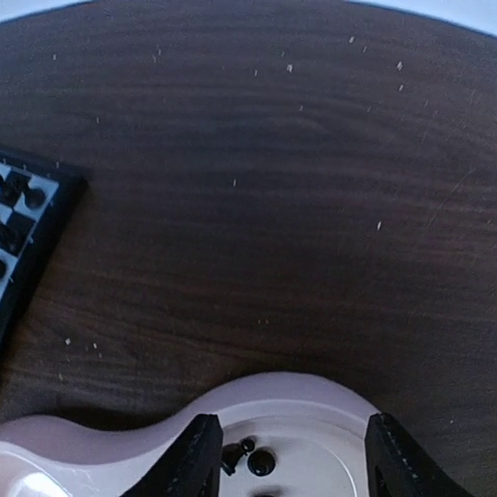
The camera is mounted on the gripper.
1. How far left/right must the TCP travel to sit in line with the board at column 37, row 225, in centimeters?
left: 18.4
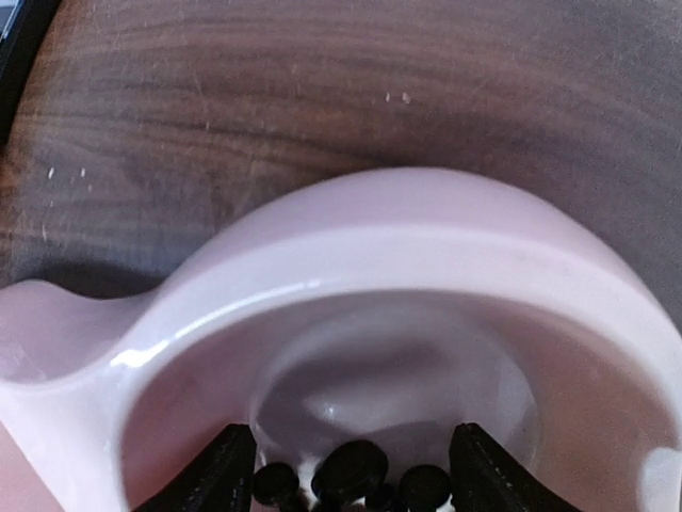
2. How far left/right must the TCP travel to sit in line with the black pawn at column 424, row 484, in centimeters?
right: 2.0
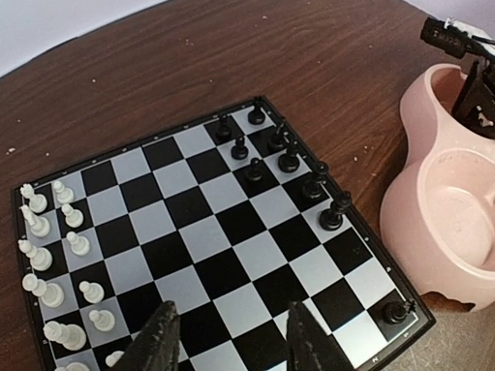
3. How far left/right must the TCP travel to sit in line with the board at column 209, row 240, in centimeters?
left: 1.9
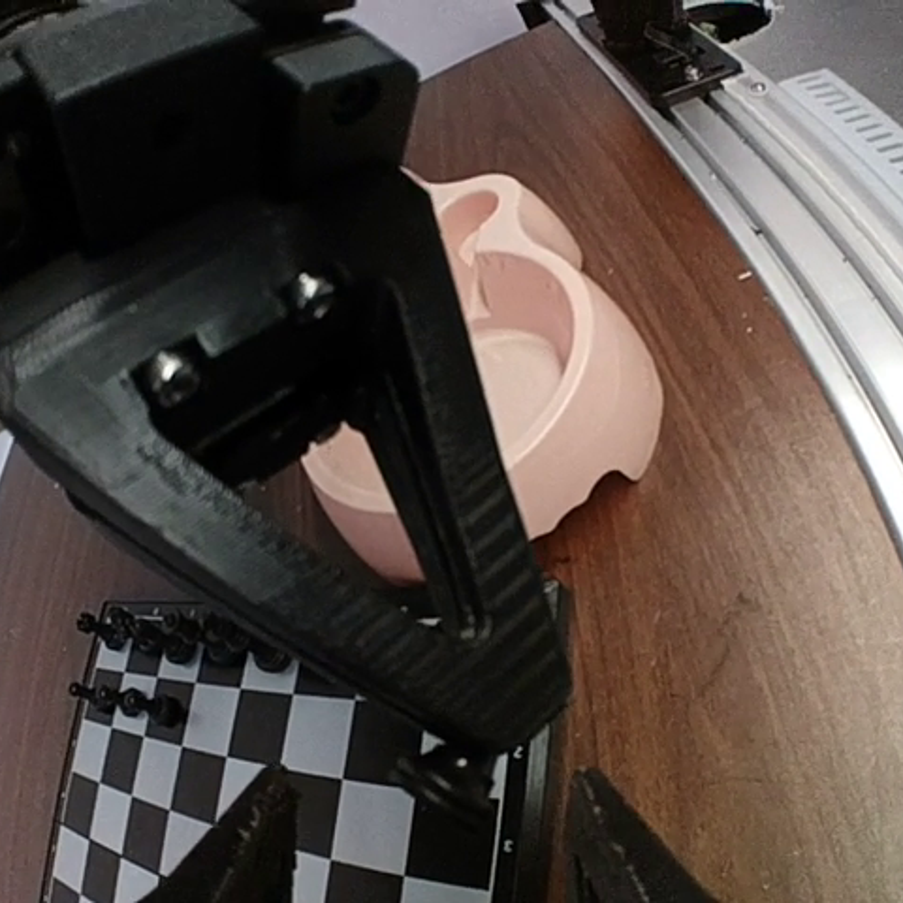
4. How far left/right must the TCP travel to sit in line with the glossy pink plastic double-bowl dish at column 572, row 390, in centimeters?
right: 4.7
